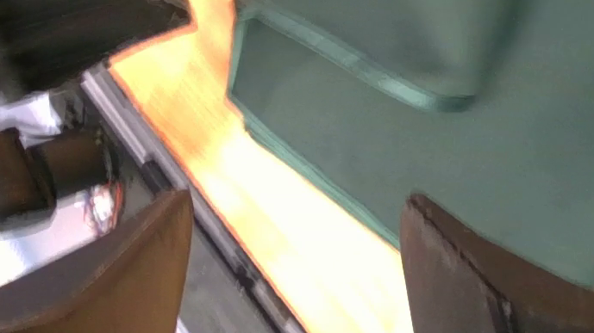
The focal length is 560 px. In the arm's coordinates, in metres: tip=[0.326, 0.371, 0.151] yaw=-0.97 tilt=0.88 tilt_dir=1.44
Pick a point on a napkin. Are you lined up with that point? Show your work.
Napkin: pixel (579, 21)
Going straight down, the gripper lands at: (505, 96)
Offset right in the image ≈ 0.027 m
Offset up in the image ≈ 0.035 m
Image right, in the arm's axes = (cos(yaw), sin(yaw)) = (cos(-0.97), sin(-0.97)) = (0.565, -0.825)
Image up, in the arm's axes = (-sin(yaw), cos(yaw)) = (0.825, 0.565)
Move = offset right × image right + offset up × image up = 0.027 × (0.565, -0.825) + 0.035 × (0.825, 0.565) = (0.044, -0.002) m
Target = tip + move = (0.326, 0.371) + (0.044, -0.002) = (0.370, 0.369) m
Distance to move = √(0.044² + (-0.002)²) = 0.044 m
Lined up (within 0.02 m)? 0.044 ≥ 0.02, so no
